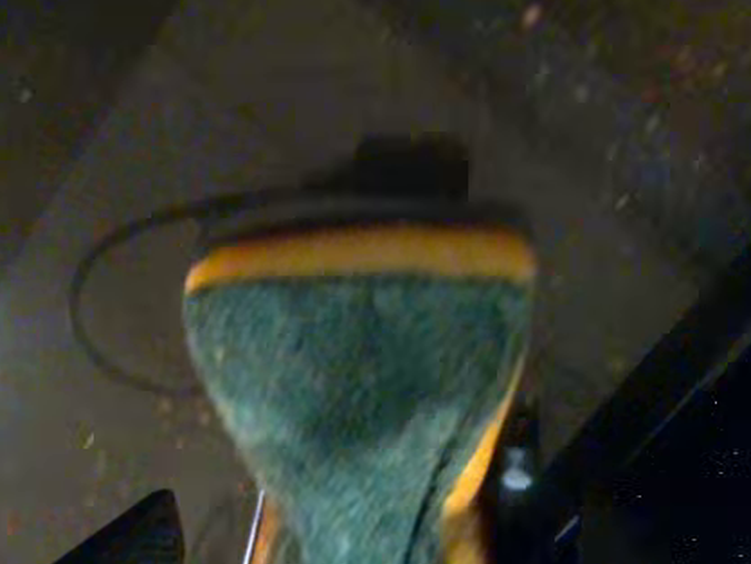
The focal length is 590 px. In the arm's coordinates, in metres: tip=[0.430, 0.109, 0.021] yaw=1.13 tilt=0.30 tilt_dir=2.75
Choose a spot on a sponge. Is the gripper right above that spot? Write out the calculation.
Sponge: pixel (353, 420)
Going straight down, the gripper lands at: (378, 519)
Offset right in the picture ≈ -0.004 m
Offset up in the picture ≈ 0.019 m
Picture right, in the arm's axes = (cos(yaw), sin(yaw)) = (cos(1.13), sin(1.13)) = (0.427, 0.904)
Picture up, in the arm's axes = (-sin(yaw), cos(yaw)) = (-0.904, 0.427)
Move = offset right * picture right + offset up * picture up = -0.004 * (0.427, 0.904) + 0.019 * (-0.904, 0.427) = (-0.019, 0.004) m
Goal = tip + move = (0.430, 0.109) + (-0.019, 0.004) = (0.411, 0.113) m
Distance to move = sqrt((-0.019)^2 + 0.004^2) = 0.019 m
Lined up (within 0.02 m)? 0.019 < 0.02, so yes
